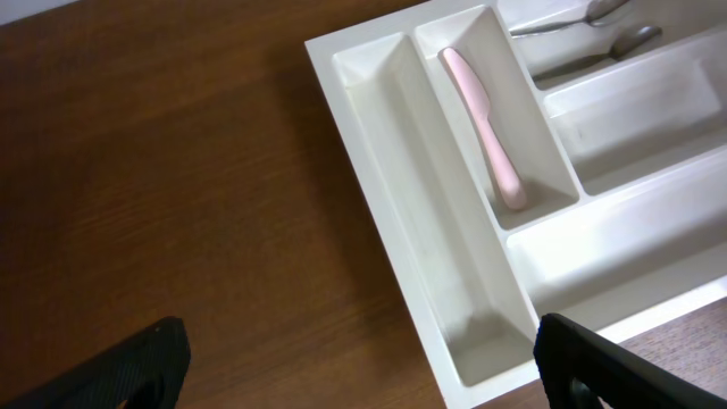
The pink knife @ column 468, row 83 — left of the gripper or not? -> No
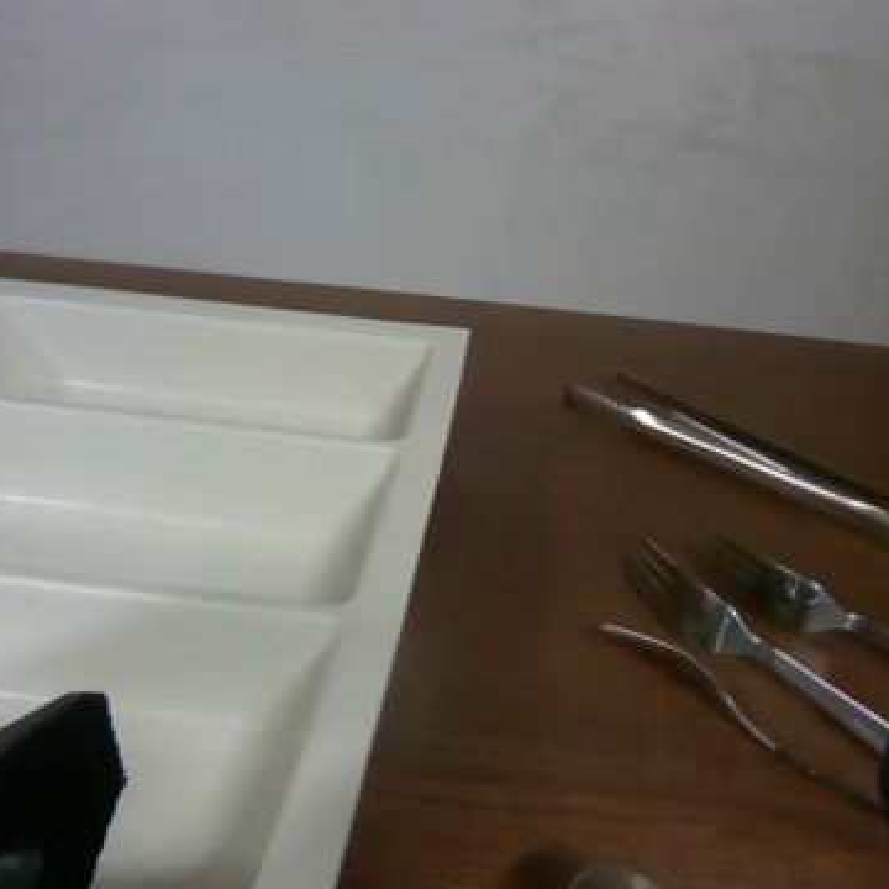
The thin metal utensil @ column 786, row 596 — left of the gripper or not? -> No
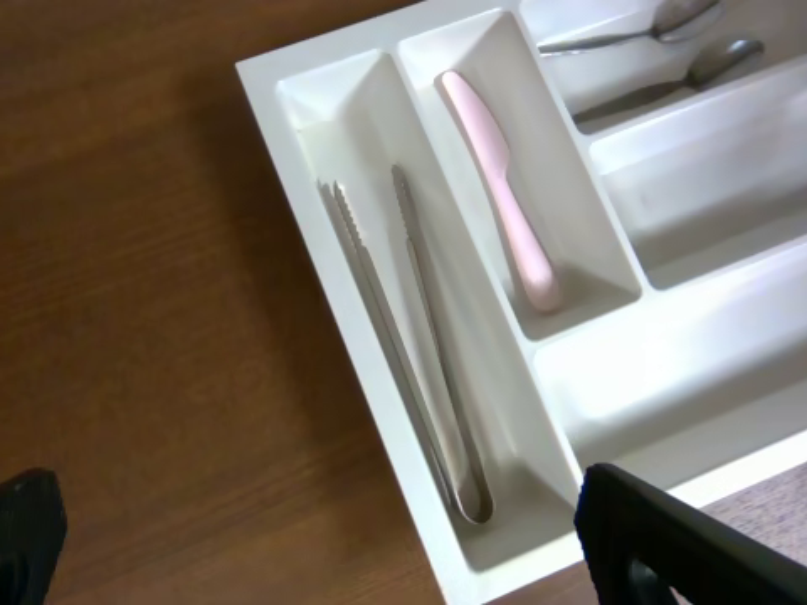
The pink knife @ column 478, row 123 — left of the gripper or not? -> No
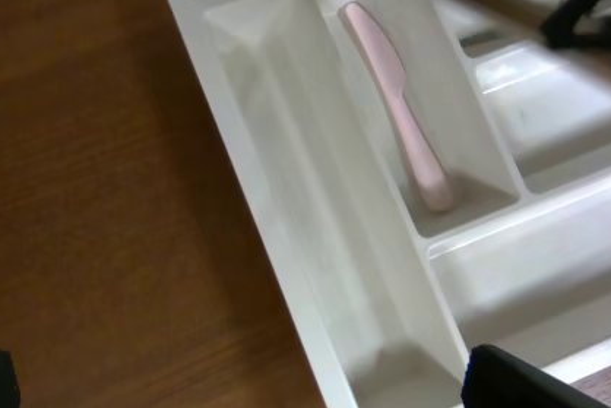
The pink knife @ column 429, row 176 — left of the gripper or not? -> No
